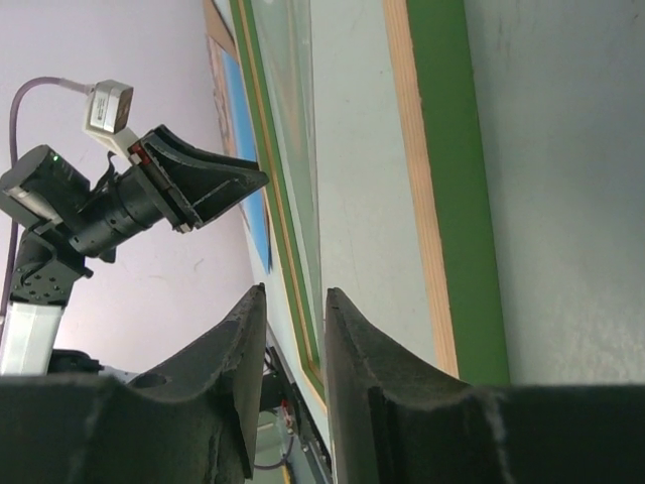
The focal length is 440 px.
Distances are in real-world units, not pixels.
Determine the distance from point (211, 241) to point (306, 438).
20.0 in
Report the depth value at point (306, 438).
26.5 in
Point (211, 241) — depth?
39.4 in
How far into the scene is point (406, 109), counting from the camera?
6.0 in
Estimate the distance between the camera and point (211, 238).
39.3 in
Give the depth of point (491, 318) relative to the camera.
6.1 in
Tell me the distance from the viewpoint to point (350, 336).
3.8 in
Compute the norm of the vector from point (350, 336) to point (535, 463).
2.7 in
